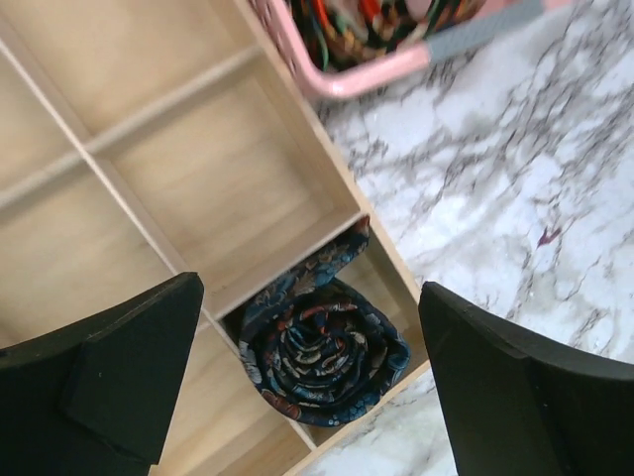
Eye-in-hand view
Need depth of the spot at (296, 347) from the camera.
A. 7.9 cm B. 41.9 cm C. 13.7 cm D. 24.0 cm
D.
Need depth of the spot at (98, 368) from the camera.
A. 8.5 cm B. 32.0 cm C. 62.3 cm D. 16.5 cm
A.
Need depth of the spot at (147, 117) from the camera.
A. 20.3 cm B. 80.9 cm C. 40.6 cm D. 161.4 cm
A.
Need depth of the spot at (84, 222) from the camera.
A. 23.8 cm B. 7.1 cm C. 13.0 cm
A.
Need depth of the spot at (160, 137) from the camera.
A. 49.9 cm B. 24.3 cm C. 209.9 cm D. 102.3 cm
B.
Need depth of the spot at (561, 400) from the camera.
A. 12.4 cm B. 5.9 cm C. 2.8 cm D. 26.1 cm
B.
